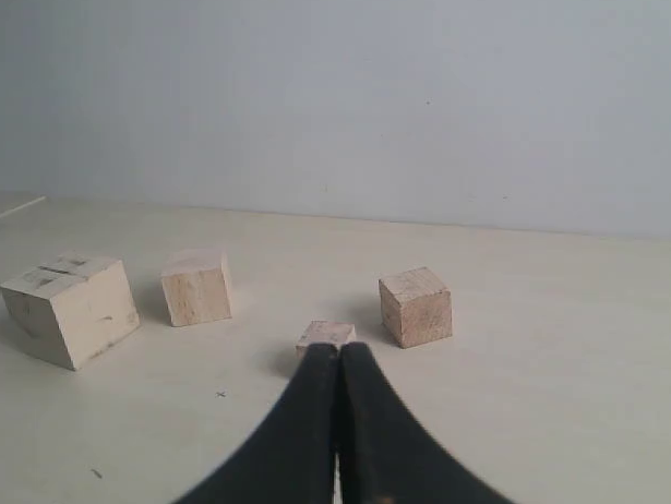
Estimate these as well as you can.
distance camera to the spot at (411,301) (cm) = 47
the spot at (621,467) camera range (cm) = 36
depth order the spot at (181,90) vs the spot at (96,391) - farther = spot at (181,90)
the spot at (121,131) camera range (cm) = 87
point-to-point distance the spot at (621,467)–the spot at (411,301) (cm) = 19
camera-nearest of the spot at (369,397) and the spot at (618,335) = spot at (369,397)
